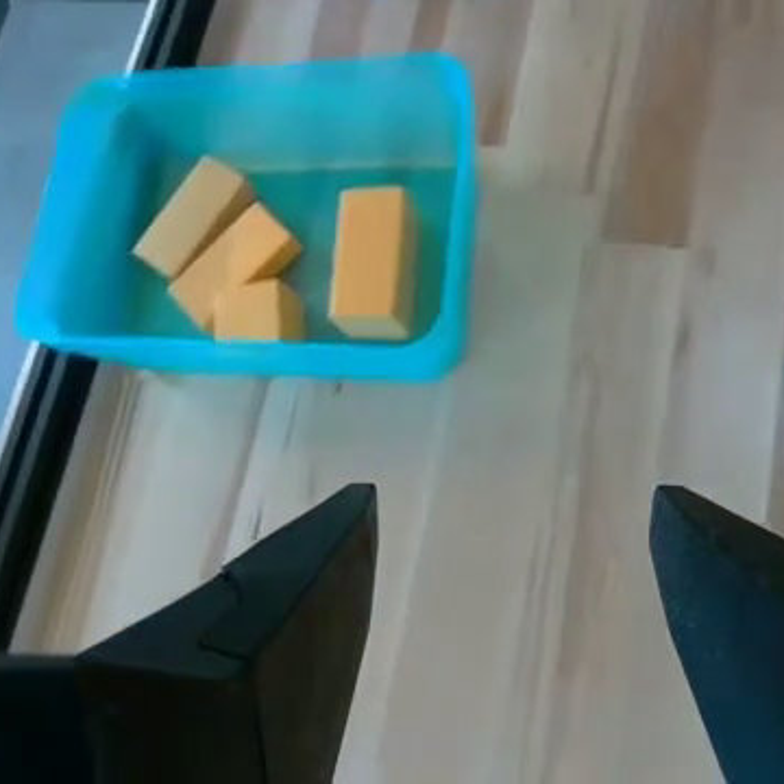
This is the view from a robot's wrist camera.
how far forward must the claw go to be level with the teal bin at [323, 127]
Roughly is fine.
26 cm

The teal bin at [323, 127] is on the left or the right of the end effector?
left

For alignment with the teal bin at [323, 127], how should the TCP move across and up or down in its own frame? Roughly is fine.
8 cm left, 6 cm up

